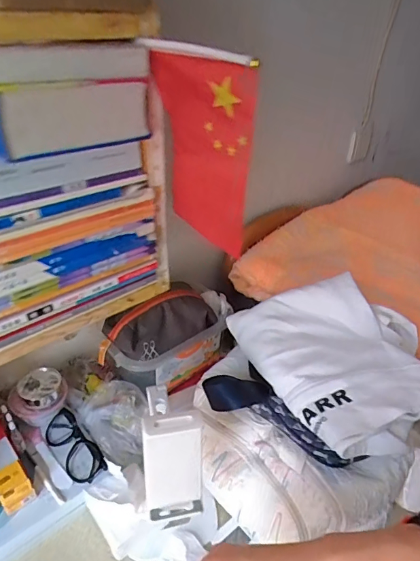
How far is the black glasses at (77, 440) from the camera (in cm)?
65.6
